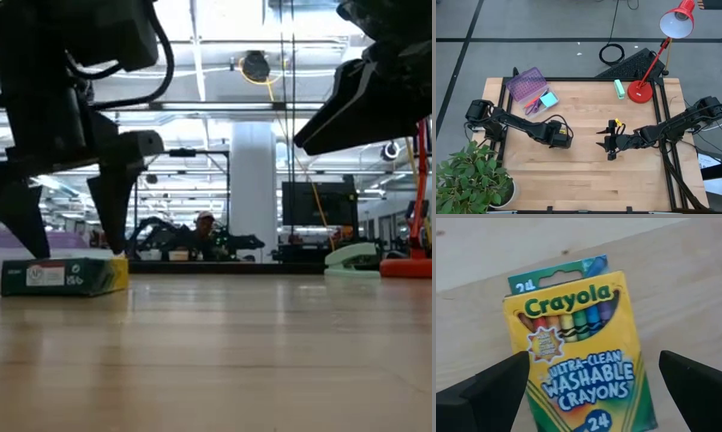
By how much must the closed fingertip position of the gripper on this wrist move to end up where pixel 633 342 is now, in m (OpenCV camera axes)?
(0.022, -0.010, 0.003)

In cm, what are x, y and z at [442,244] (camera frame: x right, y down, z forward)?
(-9.1, -5.3, 12.7)

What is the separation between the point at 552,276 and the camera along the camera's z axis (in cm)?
13.5

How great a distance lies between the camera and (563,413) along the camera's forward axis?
10.8 cm

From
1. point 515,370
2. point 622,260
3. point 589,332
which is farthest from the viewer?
point 622,260

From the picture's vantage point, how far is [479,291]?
0.131 m

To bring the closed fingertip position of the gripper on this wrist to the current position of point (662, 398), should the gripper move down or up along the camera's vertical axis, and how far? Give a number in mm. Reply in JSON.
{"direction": "down", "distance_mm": 37}

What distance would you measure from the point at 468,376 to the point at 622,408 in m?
0.104

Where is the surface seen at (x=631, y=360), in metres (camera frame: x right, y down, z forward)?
(0.031, 0.021, 0.112)

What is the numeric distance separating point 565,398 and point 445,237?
130 mm

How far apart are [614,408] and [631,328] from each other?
0.047 m

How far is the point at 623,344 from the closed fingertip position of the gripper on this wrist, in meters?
0.019

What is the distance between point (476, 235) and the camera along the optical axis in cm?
13.0

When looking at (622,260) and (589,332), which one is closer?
(589,332)

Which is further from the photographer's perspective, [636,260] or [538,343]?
[636,260]

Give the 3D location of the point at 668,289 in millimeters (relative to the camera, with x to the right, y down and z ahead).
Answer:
(68, -27, 147)

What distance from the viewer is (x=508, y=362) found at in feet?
0.290

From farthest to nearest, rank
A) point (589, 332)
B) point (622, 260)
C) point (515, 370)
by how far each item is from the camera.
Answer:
1. point (622, 260)
2. point (589, 332)
3. point (515, 370)

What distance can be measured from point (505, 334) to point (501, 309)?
0.059 ft

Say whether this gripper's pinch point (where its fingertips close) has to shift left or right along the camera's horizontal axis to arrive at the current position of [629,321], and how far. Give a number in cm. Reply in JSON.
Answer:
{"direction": "right", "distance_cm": 2.0}

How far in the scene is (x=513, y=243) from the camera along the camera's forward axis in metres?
0.133

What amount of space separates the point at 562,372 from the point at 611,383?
2.8 centimetres

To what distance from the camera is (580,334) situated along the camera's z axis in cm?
10.9

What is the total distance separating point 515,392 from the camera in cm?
8.9

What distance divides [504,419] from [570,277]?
0.096m

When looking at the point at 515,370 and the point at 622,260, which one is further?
the point at 622,260

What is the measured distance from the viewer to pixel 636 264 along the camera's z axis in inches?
5.65
